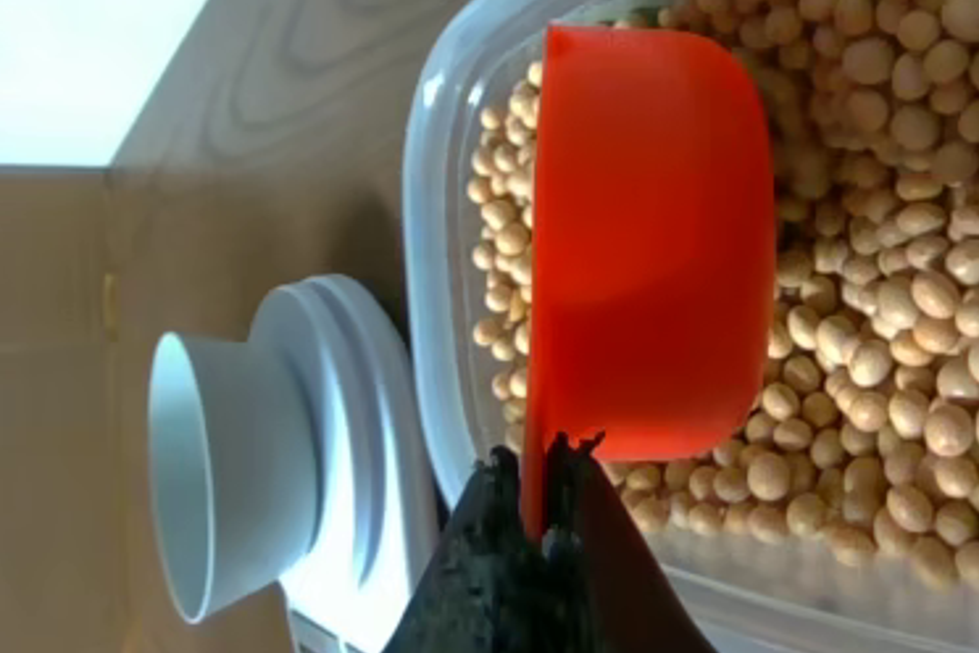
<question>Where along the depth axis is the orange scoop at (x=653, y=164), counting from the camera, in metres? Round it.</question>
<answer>About 0.11m.</answer>
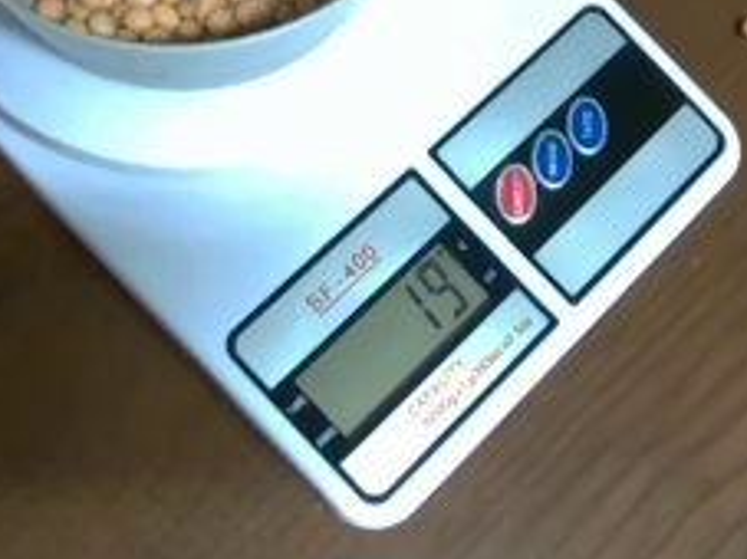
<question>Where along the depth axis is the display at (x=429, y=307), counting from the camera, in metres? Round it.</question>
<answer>About 0.27m.</answer>
